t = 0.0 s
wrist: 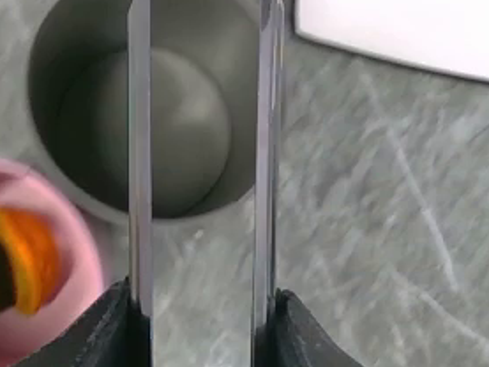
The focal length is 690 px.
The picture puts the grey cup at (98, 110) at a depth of 40.8 cm.
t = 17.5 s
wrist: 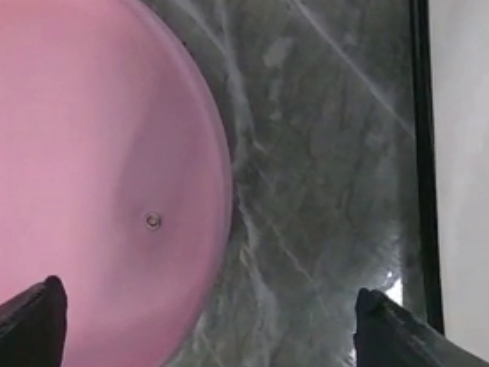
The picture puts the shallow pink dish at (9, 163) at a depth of 18.3 cm.
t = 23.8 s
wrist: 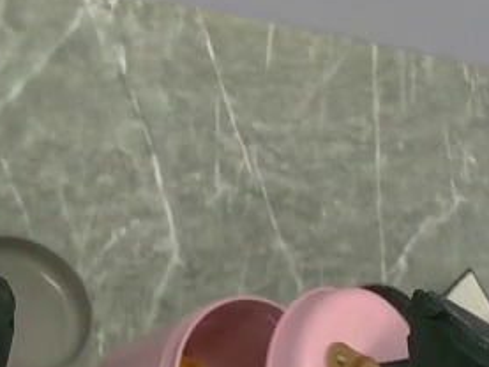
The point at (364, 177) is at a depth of 74.2 cm.
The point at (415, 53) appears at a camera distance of 87.4 cm.
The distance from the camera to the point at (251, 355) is 45.2 cm.
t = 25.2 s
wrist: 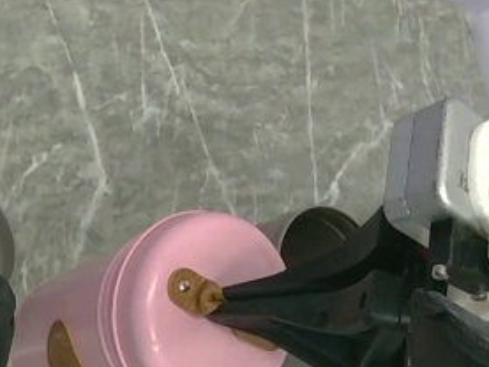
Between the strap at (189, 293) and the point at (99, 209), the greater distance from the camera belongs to the point at (99, 209).
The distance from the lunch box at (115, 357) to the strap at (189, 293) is 4.9 cm.
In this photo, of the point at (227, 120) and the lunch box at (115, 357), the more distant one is the point at (227, 120).
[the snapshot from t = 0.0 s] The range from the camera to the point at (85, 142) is 40.3 cm.
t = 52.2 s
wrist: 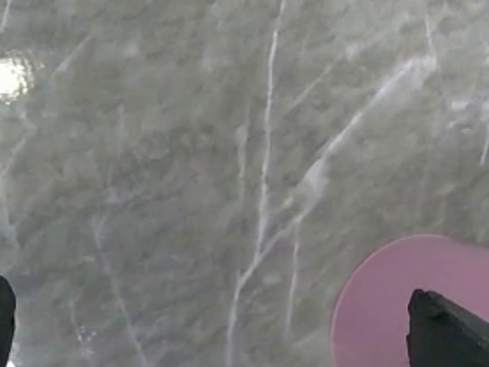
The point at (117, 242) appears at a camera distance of 32.2 cm.
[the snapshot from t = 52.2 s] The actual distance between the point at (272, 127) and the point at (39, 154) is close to 11.1 cm.
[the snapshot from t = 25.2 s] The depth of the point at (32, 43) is 54.3 cm.
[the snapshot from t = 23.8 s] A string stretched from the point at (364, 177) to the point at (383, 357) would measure 40.8 cm.
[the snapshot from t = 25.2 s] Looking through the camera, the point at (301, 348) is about 33.0 cm away.
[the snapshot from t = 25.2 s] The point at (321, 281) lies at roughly 30.0 cm from the camera.
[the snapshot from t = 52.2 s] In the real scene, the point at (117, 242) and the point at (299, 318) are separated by 10.2 cm, point to point.
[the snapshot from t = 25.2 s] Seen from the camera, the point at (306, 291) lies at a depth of 30.6 cm.
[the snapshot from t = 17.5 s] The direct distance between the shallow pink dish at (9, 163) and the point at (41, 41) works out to 3.4 cm.
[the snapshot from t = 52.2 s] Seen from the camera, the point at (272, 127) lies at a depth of 34.2 cm.
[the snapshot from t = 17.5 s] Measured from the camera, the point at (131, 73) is 17.7 cm away.
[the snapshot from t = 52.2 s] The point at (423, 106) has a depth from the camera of 36.8 cm.
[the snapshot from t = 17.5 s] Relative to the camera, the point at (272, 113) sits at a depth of 18.3 cm.
